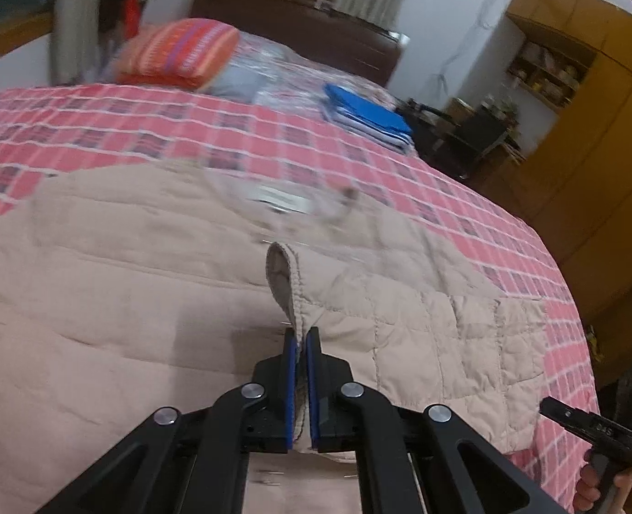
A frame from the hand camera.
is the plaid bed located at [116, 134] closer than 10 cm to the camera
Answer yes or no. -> No
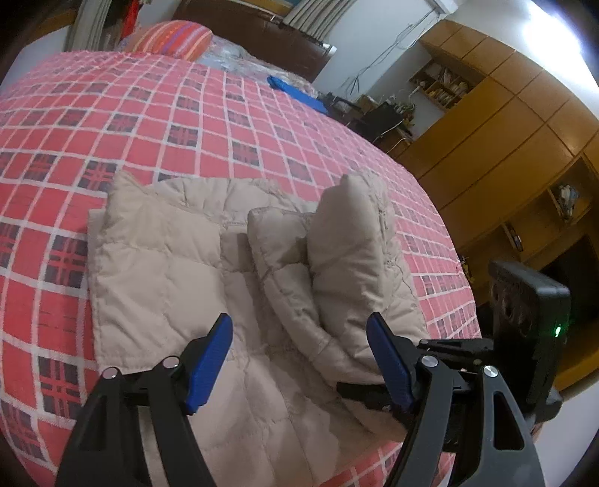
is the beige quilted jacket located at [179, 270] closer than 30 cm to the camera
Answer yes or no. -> Yes
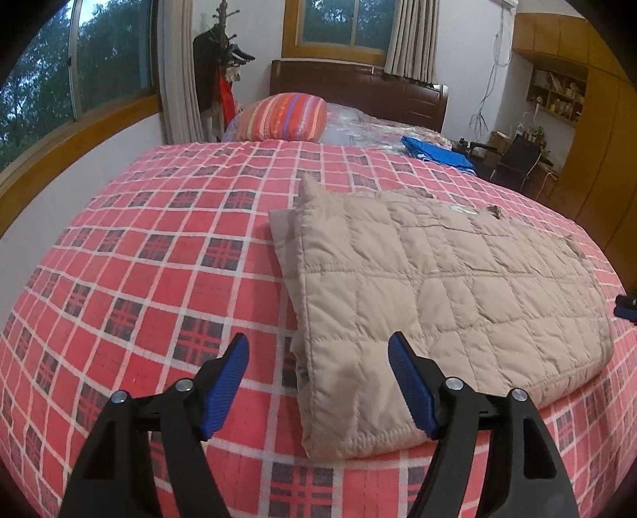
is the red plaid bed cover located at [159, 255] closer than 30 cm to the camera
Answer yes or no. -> Yes
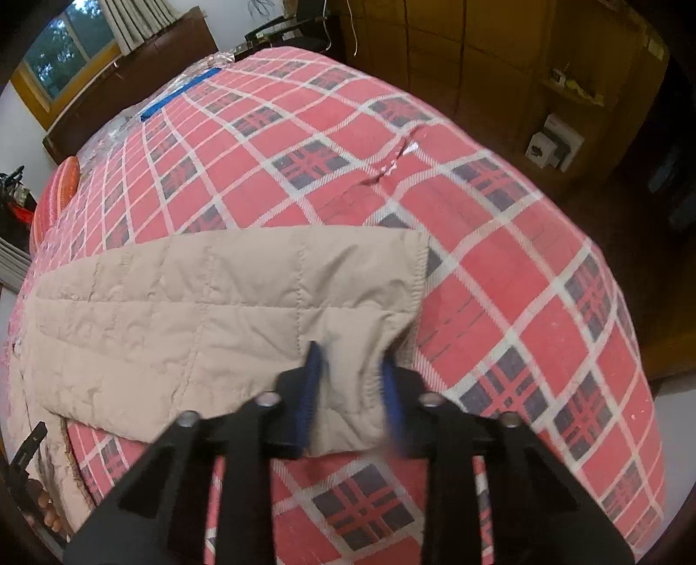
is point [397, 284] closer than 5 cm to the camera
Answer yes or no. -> No
